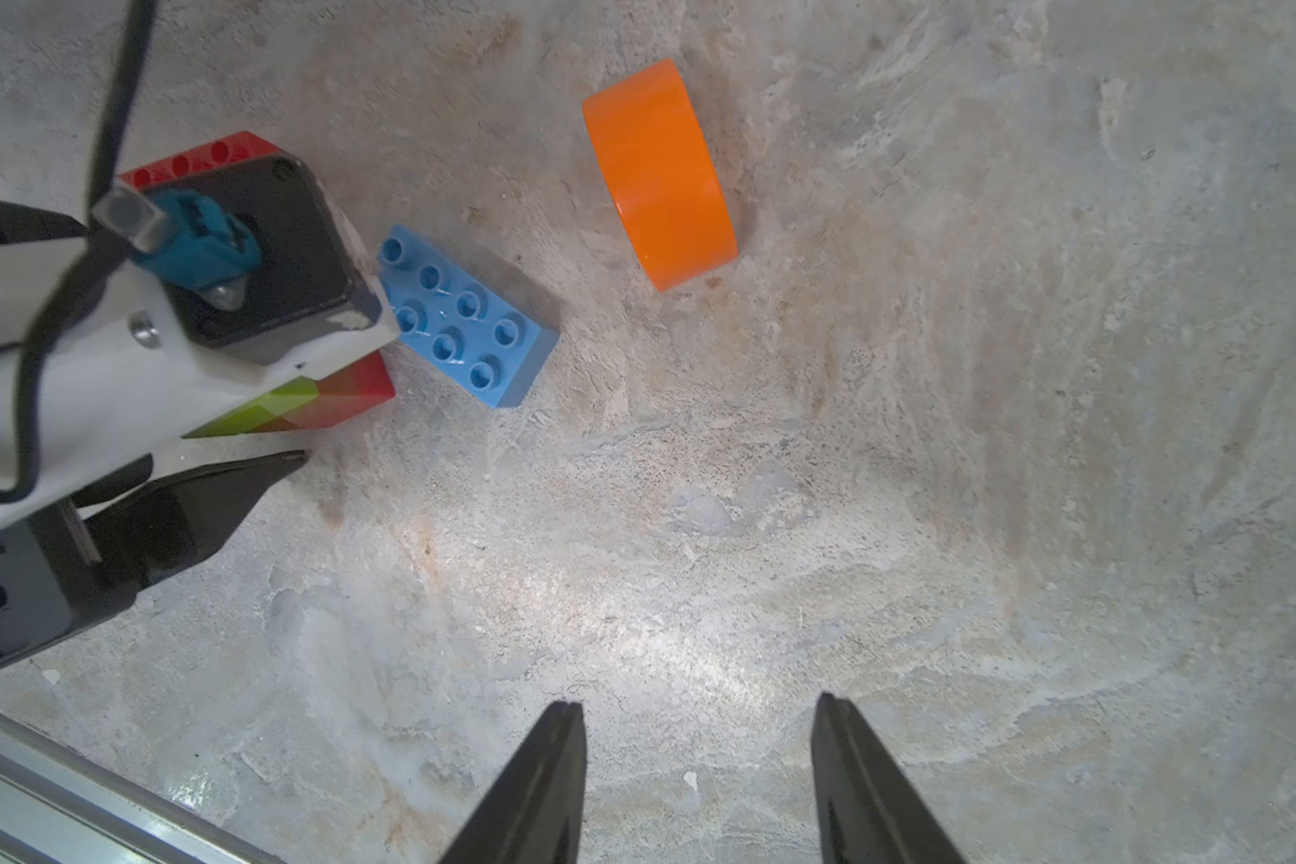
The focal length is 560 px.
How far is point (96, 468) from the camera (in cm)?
12.8
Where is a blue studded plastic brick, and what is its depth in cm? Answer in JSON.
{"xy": [465, 327], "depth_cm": 19.2}
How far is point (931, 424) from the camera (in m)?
0.196
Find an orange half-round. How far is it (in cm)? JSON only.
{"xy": [640, 120], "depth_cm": 16.6}
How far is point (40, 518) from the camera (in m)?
0.133
